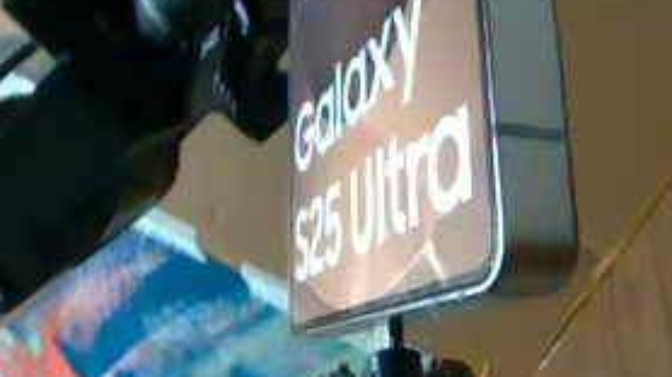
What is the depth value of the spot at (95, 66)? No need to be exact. About 10 inches.
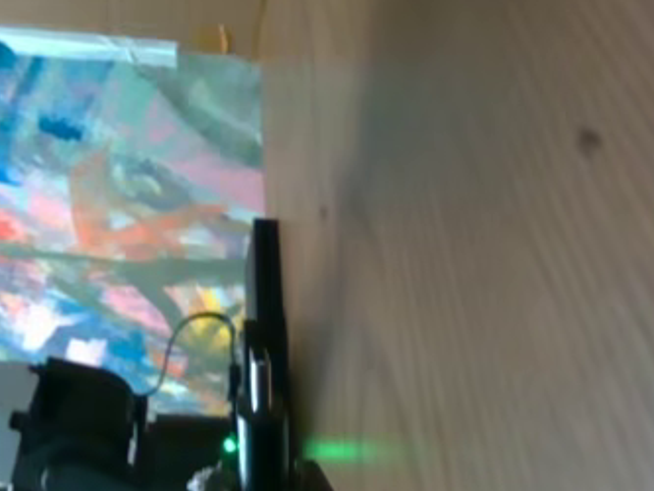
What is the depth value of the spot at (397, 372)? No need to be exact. About 9 inches.
